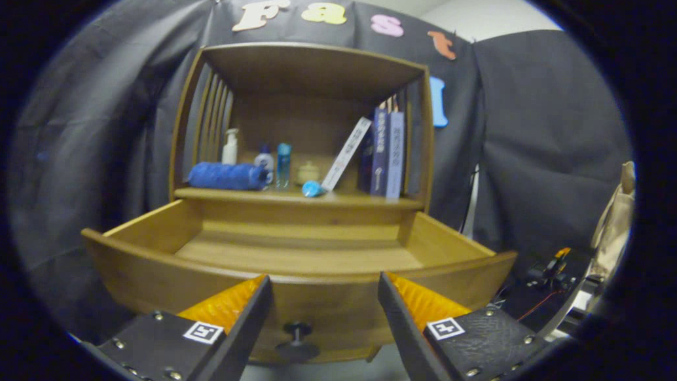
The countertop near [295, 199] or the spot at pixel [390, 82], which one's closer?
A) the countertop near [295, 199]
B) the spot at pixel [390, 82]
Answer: A) the countertop near [295, 199]
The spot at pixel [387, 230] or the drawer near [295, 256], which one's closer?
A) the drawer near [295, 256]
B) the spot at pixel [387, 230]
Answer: A) the drawer near [295, 256]
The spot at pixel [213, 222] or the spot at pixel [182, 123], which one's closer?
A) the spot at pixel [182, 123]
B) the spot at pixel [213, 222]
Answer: A) the spot at pixel [182, 123]
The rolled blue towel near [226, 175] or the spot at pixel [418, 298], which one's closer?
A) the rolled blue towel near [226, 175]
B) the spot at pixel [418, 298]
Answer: B) the spot at pixel [418, 298]
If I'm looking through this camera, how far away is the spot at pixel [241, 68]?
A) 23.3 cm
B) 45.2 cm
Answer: B) 45.2 cm
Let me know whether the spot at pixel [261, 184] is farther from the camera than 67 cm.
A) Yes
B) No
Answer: B) No
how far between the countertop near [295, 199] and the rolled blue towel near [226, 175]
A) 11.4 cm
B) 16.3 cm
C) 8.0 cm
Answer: B) 16.3 cm
